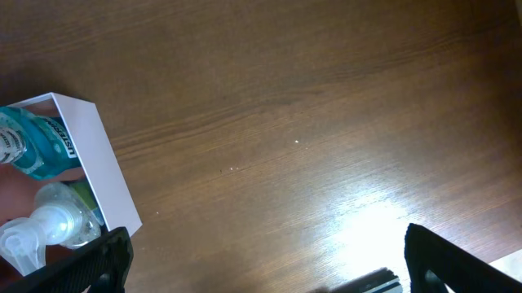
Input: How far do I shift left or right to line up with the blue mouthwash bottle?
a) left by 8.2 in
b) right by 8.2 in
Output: a
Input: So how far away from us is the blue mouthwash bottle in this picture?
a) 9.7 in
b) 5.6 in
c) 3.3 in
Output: a
